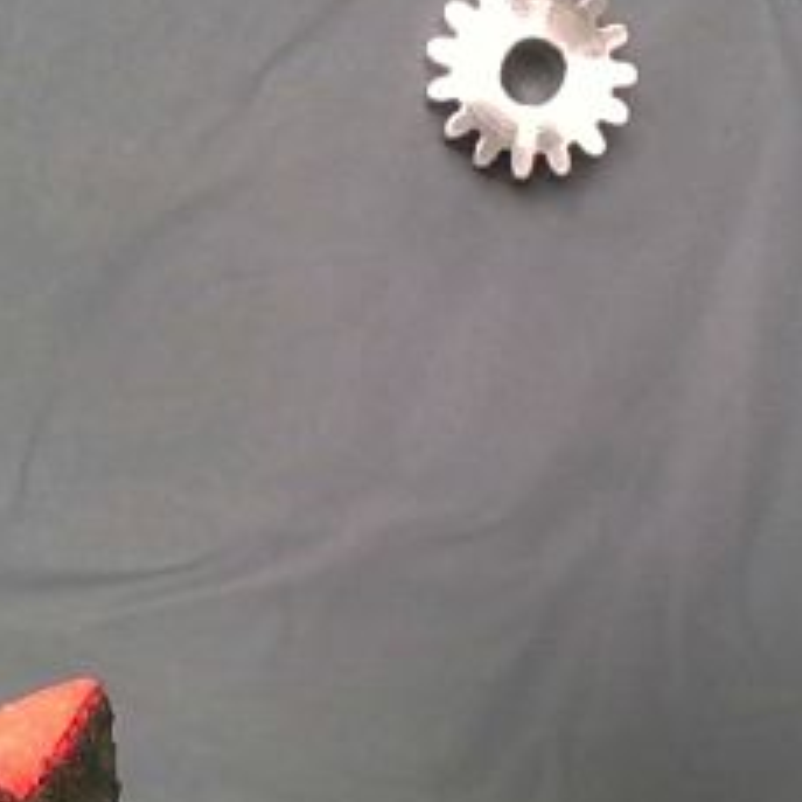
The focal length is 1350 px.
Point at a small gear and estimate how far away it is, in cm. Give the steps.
Location: (537, 71)
Edges: (459, 0), (605, 146)
Apparent size = √((605 - 459)² + (146 - 0)²) = 206 px
True size ≈ 5.0 cm
Depth = focal length · true size / apparent size = 1350 · 5.0 / 206 = 32.8 cm
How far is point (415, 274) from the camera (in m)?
0.353
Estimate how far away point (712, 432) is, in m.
0.367
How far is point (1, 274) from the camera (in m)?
0.341
